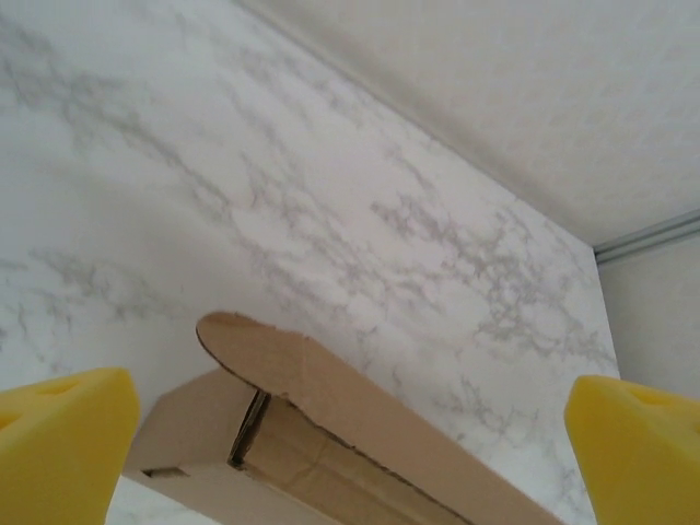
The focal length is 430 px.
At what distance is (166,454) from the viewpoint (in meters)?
0.202

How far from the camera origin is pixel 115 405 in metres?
0.087

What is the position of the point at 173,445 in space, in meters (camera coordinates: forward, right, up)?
(0.203, -0.084, -0.088)

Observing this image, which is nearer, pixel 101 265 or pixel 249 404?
pixel 249 404

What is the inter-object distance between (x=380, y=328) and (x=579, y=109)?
0.421 metres

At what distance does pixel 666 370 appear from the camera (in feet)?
2.364

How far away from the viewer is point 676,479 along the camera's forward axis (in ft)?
0.211

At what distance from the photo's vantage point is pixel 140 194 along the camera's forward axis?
0.323 metres

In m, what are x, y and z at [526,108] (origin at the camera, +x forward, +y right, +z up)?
(0.584, 0.244, 0.208)

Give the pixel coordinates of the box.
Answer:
[328,427]

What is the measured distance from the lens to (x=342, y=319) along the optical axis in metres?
0.400

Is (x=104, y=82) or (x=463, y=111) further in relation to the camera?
(x=463, y=111)

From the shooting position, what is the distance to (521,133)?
0.626 meters

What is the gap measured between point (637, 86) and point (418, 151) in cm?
28.3

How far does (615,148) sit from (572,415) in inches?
26.49

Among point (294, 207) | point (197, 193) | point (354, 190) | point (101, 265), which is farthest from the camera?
point (354, 190)

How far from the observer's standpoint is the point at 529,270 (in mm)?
650

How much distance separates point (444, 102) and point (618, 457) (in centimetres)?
57.8
